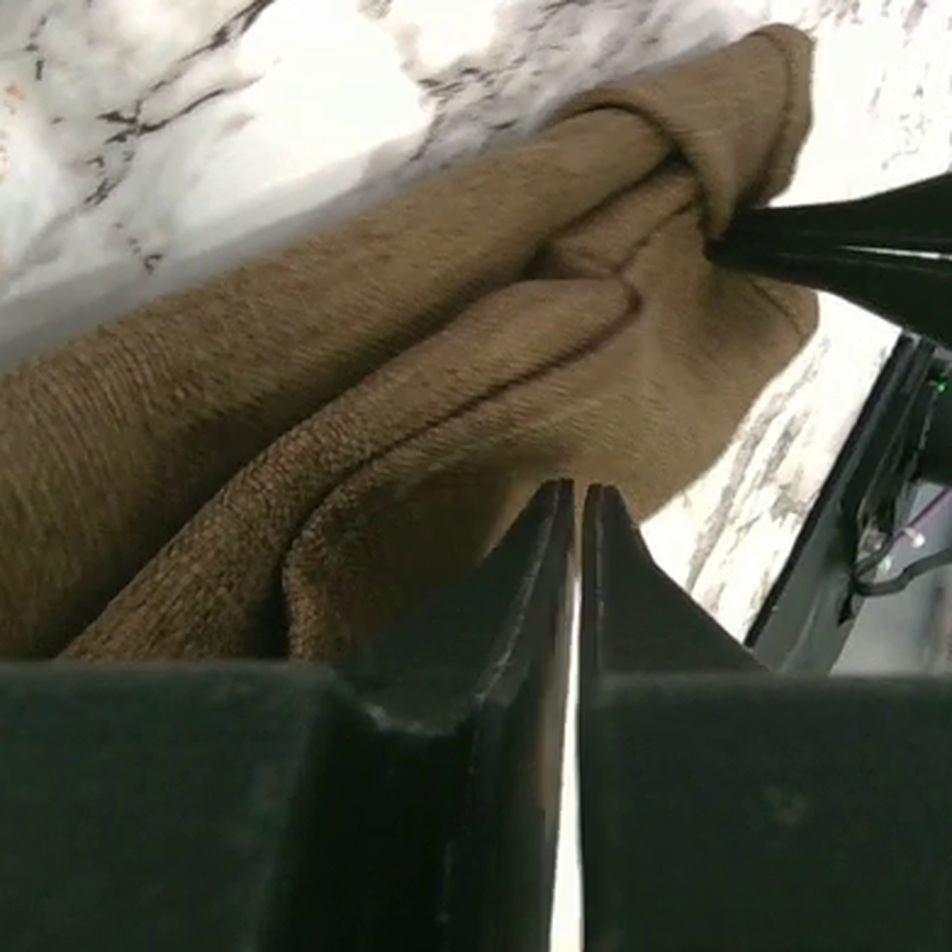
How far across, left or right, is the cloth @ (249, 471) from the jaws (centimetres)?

From here, 3.7 cm to the left.

